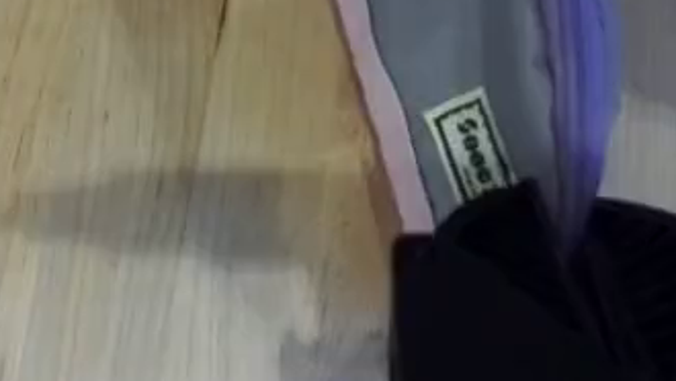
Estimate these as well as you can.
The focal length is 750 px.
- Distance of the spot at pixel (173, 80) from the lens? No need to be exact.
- 27 cm
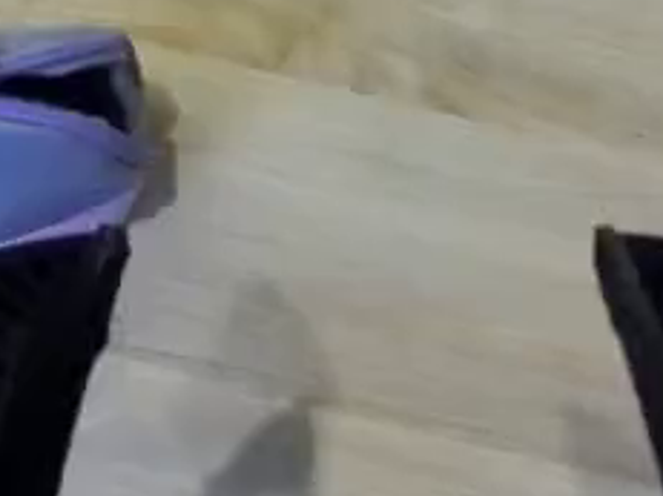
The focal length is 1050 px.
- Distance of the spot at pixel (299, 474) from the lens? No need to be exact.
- 42 cm
